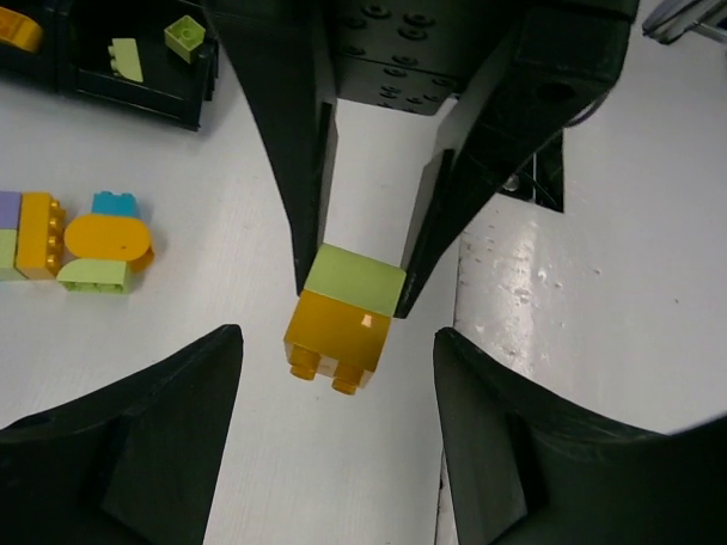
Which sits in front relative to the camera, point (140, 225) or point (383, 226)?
point (140, 225)
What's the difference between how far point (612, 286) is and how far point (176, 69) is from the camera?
2.8 in
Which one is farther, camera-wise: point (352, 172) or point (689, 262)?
point (689, 262)
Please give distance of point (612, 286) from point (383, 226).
10.9 in
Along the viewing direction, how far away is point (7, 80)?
16.2 in
